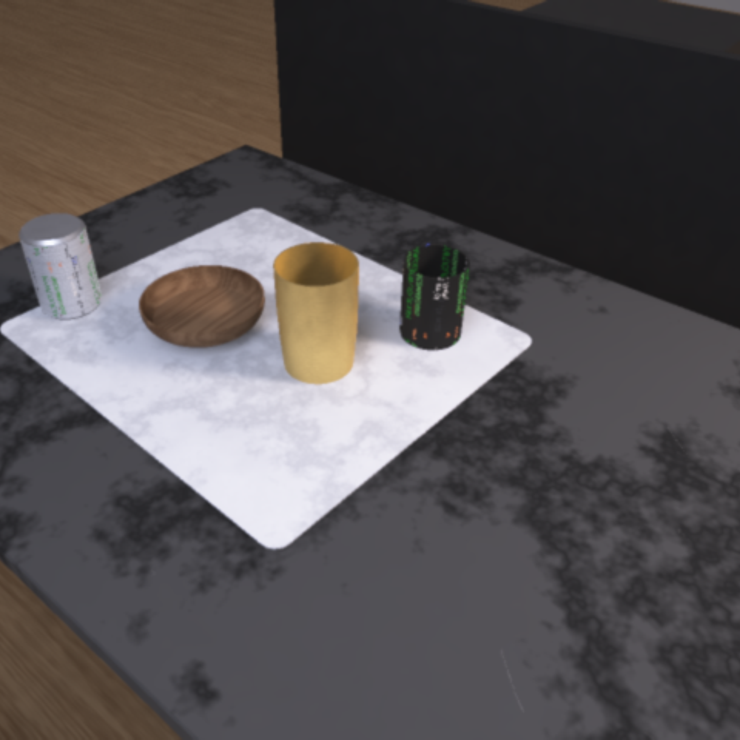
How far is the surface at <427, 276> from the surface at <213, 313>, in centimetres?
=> 26
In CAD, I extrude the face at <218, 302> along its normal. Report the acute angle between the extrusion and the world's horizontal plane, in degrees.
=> 90
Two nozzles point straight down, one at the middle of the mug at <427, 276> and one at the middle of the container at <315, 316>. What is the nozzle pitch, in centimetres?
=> 14
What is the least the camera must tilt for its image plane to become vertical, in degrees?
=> 39
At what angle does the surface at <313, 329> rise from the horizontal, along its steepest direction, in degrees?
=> 89
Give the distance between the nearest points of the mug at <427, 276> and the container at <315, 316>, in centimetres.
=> 6
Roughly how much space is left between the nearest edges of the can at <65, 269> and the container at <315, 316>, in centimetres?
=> 25
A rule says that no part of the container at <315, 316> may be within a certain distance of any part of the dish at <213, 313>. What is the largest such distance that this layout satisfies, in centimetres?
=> 4
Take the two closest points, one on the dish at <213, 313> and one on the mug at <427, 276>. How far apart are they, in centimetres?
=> 16
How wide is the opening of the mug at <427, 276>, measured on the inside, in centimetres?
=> 7
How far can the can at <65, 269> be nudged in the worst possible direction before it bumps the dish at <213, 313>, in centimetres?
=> 6
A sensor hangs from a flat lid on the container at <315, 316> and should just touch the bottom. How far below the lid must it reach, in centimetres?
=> 12
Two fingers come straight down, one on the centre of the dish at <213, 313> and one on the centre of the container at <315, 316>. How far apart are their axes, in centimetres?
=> 16
